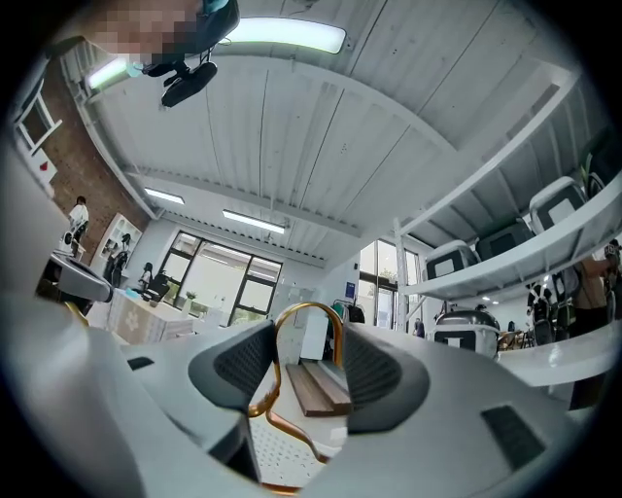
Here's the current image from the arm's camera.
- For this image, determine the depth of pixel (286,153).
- Approximately 1.58 m.
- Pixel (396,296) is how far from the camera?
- Approximately 3.97 m.
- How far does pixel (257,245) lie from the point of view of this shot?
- Approximately 3.66 m.
